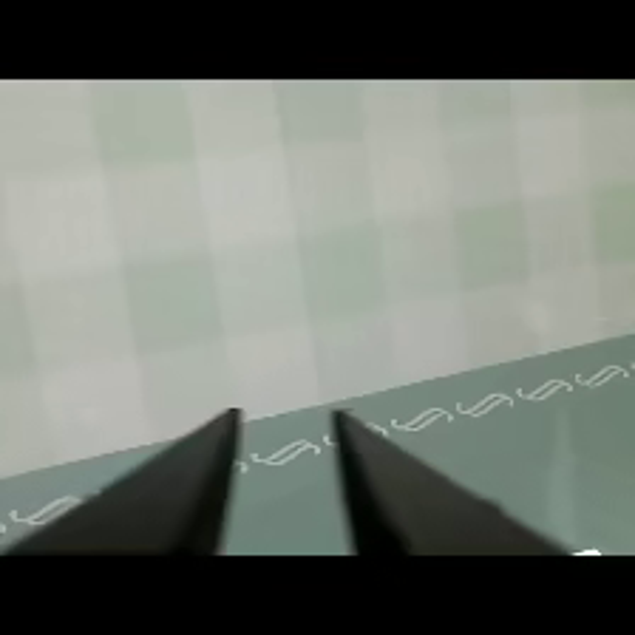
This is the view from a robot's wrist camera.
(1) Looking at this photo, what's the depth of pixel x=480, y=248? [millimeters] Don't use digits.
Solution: Three hundred thirty-two millimetres.
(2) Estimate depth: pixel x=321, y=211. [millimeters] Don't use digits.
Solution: Three hundred nine millimetres.
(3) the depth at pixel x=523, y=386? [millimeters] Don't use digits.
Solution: Three hundred forty-seven millimetres.
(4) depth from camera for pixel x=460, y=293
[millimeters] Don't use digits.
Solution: Three hundred thirty-two millimetres.
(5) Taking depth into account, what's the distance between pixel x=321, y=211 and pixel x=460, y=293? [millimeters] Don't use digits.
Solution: Eighty-one millimetres.
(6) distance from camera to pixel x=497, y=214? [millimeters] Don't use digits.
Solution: Three hundred thirty-three millimetres.
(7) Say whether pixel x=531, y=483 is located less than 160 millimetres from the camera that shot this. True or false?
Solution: False.
